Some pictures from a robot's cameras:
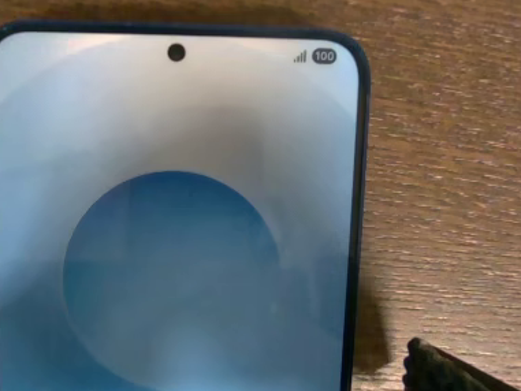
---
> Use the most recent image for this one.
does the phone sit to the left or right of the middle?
left
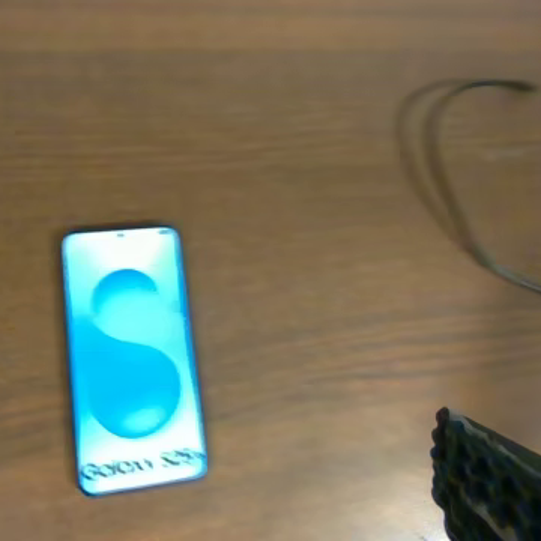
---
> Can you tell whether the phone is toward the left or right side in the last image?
left
